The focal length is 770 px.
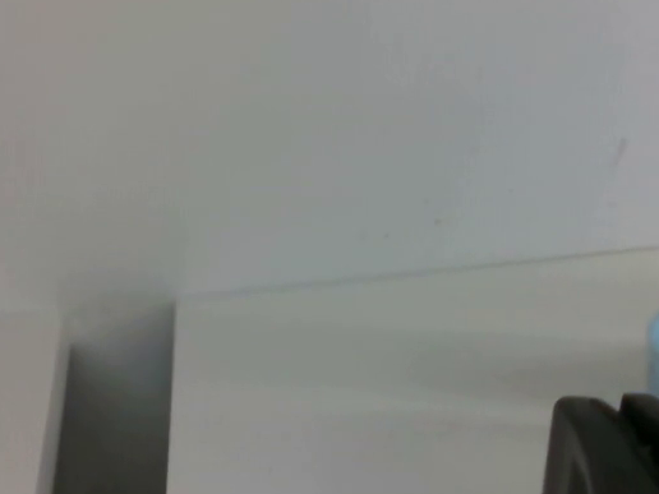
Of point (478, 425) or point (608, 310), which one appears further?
point (608, 310)

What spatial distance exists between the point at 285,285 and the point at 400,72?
7.40 inches

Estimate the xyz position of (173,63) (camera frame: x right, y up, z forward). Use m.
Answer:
(-0.104, 0.122, 0.511)

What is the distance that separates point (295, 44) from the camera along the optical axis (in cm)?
52.6

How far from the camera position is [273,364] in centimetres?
53.4

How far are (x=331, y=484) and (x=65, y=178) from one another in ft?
0.909

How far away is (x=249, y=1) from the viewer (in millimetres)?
505

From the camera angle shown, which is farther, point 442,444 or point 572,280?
point 572,280

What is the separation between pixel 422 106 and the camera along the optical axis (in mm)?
572

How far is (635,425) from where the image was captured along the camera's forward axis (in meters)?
0.100

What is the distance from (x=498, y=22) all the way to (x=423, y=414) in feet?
0.917

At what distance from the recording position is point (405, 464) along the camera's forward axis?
1.471 ft

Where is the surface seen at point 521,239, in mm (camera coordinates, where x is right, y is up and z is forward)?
(158, 6, 643)

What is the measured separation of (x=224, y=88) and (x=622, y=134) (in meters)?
0.314

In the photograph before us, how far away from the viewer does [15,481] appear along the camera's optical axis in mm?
440

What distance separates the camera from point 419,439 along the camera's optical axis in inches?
18.35

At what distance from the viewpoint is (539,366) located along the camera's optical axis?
0.527 meters

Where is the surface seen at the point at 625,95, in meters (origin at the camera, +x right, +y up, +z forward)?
(0.225, 0.116, 0.600)

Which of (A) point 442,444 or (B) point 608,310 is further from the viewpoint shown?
(B) point 608,310

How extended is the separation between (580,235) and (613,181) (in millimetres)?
51

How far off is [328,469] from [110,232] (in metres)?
0.242
